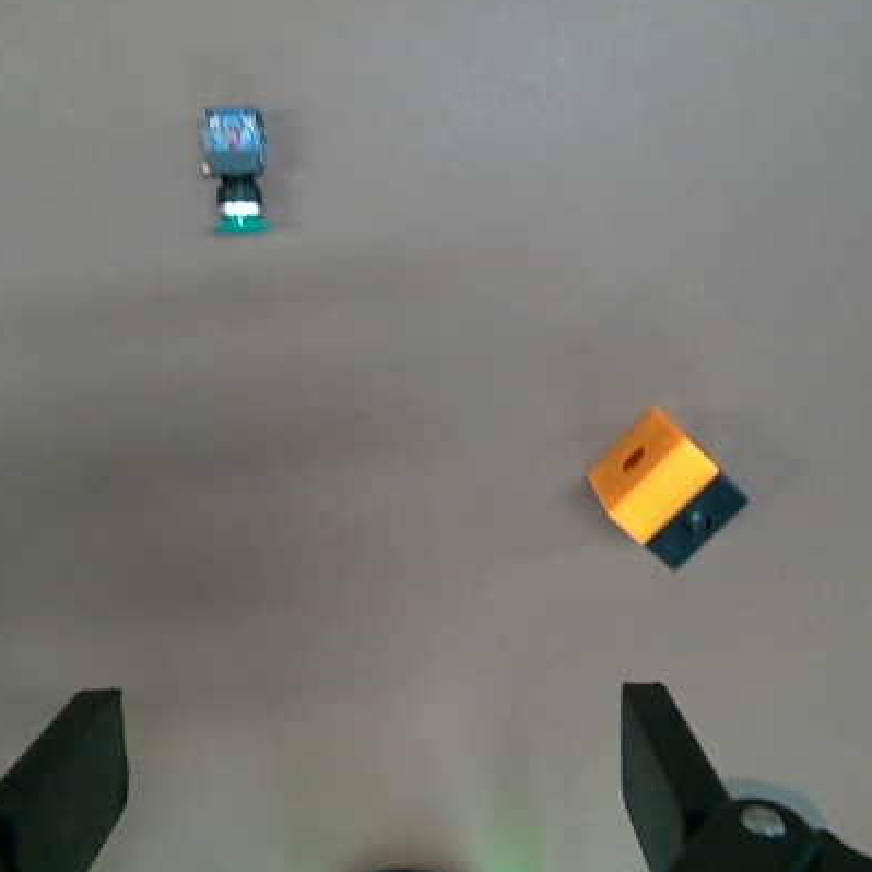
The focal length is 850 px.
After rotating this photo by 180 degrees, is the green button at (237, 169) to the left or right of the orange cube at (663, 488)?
right
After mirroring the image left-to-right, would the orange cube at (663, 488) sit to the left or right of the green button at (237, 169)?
left
